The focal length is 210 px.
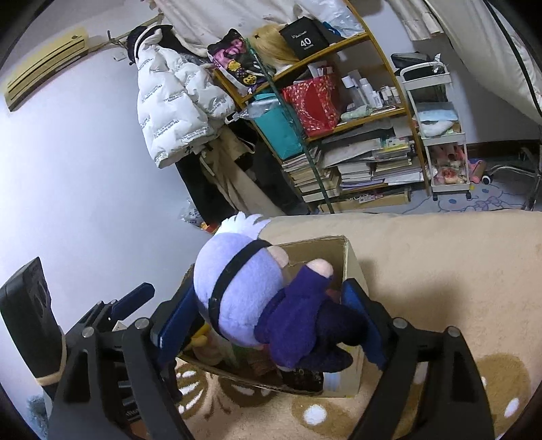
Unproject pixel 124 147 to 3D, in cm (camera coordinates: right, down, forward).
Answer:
(-90.6, -48.2, 100.6)

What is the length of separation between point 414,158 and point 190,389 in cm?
107.6

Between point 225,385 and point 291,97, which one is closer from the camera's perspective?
point 225,385

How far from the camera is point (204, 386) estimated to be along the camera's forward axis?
251 mm

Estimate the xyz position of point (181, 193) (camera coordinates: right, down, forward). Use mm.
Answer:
(-575, -204, 1252)

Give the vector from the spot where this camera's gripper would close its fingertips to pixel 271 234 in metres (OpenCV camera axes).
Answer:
(0.002, -0.013, 0.368)

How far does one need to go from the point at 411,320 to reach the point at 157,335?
243 mm

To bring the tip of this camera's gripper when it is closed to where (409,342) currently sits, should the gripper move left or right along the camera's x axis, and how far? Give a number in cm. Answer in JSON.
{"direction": "right", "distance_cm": 5.3}

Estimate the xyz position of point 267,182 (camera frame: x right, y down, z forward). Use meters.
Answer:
(-0.016, -0.240, 1.187)

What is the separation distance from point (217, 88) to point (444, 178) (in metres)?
1.107

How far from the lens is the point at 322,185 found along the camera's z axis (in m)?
0.878

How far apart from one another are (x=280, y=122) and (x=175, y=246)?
0.961 m

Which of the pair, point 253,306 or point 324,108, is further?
point 324,108

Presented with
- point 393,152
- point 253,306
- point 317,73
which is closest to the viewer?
point 253,306

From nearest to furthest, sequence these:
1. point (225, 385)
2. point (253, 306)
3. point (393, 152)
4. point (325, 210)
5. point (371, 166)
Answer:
point (253, 306)
point (225, 385)
point (393, 152)
point (371, 166)
point (325, 210)

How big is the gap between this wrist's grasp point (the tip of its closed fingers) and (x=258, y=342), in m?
0.044

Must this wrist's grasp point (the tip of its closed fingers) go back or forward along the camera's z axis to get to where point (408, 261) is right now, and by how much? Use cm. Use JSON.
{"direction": "forward", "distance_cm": 10.7}

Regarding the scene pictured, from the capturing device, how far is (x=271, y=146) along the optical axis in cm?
100.2

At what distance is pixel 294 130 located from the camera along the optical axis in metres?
0.833

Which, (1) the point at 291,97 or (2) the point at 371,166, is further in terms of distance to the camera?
(2) the point at 371,166

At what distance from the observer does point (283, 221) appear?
527 millimetres

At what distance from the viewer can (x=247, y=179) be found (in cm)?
110.3

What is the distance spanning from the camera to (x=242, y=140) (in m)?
1.083

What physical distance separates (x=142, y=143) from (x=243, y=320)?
1393 millimetres

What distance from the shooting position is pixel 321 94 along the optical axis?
71.2 cm

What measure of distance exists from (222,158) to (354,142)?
675 mm

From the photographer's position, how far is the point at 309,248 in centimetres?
21.7
